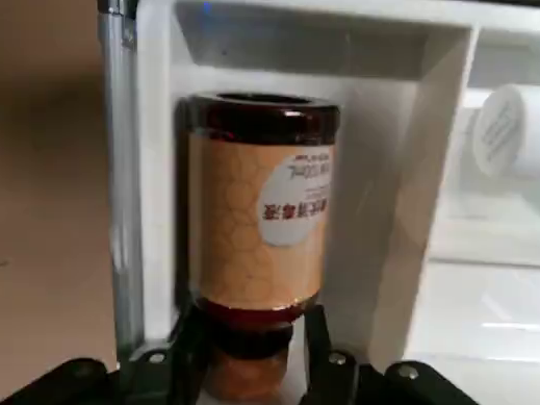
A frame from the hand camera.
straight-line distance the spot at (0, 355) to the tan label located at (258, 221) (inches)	10
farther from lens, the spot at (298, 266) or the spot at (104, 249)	spot at (104, 249)
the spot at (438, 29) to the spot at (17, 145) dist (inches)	9
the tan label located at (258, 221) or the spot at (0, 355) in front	tan label located at (258, 221)
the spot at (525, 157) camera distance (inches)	4
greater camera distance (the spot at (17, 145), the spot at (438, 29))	spot at (17, 145)
